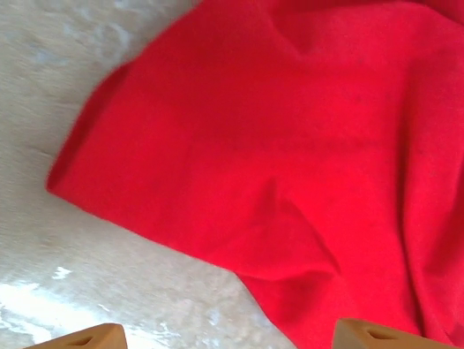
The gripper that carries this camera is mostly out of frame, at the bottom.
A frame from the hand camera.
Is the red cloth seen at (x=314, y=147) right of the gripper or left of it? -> right
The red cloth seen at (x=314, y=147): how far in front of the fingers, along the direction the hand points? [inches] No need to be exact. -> 3 inches
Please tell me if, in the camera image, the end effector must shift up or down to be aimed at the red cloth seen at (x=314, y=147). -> up
